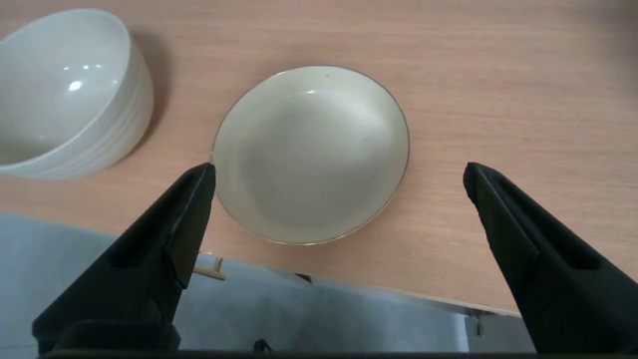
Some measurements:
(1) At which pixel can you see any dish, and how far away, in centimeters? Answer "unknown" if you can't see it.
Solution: (311, 155), 29.5cm
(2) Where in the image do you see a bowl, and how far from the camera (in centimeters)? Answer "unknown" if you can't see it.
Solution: (69, 90), 34.8cm
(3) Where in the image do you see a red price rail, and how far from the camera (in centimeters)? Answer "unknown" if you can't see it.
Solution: unknown
